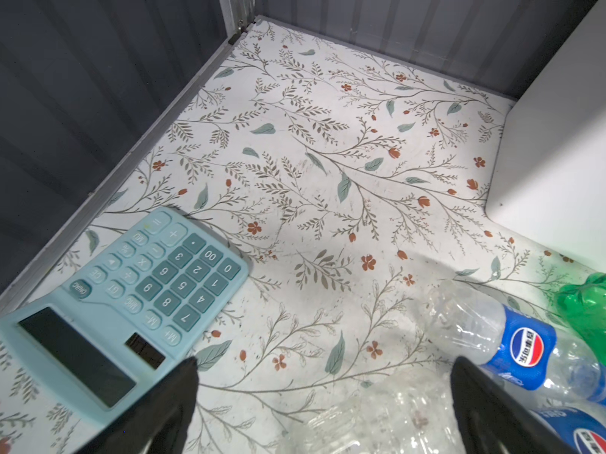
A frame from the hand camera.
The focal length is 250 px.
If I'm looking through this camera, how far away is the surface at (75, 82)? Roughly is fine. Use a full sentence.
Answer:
From the lens, the surface at (75, 82) is about 293 mm away.
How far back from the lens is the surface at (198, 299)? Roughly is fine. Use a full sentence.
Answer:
The distance between the lens and the surface at (198, 299) is 231 mm.
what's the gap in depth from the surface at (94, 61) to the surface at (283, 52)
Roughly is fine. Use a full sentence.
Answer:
The extra depth of the surface at (283, 52) over the surface at (94, 61) is 103 mm.
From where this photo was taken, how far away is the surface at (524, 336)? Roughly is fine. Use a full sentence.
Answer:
Relative to the camera, the surface at (524, 336) sits at a depth of 184 mm.
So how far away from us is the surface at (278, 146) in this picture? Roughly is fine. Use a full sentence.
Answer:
The camera sees the surface at (278, 146) at a depth of 329 mm.
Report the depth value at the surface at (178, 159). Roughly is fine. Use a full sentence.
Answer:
The surface at (178, 159) is at a depth of 318 mm.
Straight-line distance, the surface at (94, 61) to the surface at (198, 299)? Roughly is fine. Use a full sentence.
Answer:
The Euclidean distance from the surface at (94, 61) to the surface at (198, 299) measures 280 mm.
